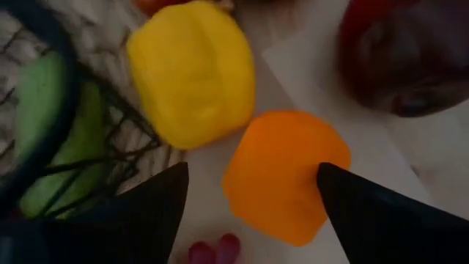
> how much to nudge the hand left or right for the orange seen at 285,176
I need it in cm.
About 1.4 cm right.
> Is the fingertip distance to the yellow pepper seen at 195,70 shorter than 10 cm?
yep
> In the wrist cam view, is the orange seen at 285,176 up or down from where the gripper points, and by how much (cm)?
Shift 0.3 cm down to line up.
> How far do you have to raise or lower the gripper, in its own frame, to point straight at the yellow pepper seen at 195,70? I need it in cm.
The gripper should go 4.5 cm up.
